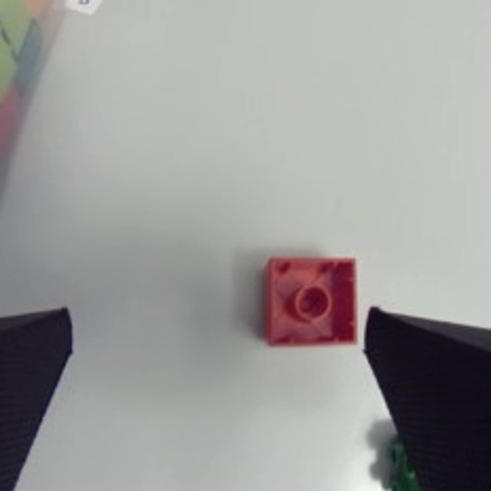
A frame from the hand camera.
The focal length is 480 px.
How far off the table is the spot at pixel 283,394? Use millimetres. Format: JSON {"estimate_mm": 0}
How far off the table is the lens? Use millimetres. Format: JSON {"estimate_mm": 191}
